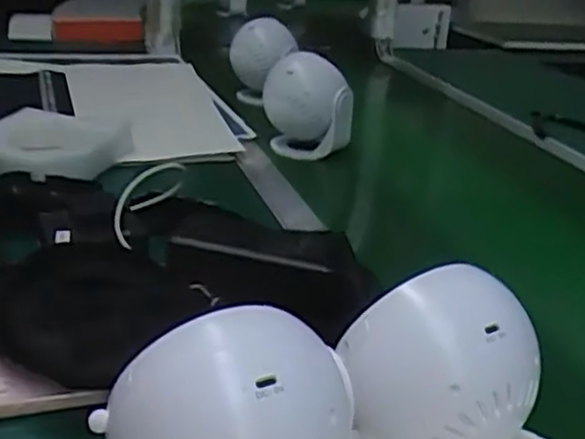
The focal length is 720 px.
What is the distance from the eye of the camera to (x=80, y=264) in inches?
21.14

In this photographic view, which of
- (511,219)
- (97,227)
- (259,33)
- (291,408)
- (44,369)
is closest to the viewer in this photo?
(291,408)

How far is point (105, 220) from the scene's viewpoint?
1.911 feet

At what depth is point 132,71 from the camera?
1288 mm

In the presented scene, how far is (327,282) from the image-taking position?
532 millimetres

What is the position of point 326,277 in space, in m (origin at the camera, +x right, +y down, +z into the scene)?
(0.025, 0.042, 0.527)

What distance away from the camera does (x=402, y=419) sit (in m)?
0.35

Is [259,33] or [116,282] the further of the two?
[259,33]

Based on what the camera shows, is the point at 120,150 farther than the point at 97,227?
Yes

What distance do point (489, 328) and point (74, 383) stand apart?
0.25m

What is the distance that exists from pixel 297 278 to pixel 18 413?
20.3cm

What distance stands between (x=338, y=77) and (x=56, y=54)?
26.31 inches

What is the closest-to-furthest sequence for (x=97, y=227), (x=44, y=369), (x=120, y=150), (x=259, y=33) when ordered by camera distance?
(x=44, y=369) → (x=97, y=227) → (x=120, y=150) → (x=259, y=33)

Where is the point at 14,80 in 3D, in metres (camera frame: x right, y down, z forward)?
(-0.444, -0.222, 1.178)

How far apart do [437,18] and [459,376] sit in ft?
5.85

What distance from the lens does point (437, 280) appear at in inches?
13.98

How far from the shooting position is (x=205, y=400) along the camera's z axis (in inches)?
11.44

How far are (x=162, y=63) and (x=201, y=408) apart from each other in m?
1.11

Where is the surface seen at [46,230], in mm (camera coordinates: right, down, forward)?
(-205, 9, 612)

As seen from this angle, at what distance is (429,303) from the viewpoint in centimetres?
35.0

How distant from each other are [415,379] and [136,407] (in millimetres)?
130

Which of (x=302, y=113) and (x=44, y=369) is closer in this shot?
(x=44, y=369)

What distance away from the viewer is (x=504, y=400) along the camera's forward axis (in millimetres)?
340
